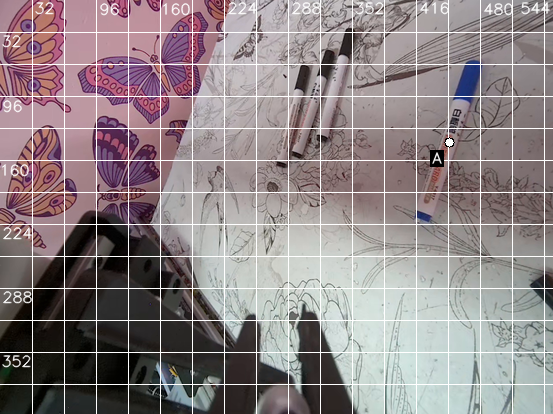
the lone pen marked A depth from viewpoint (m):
0.25
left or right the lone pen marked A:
right
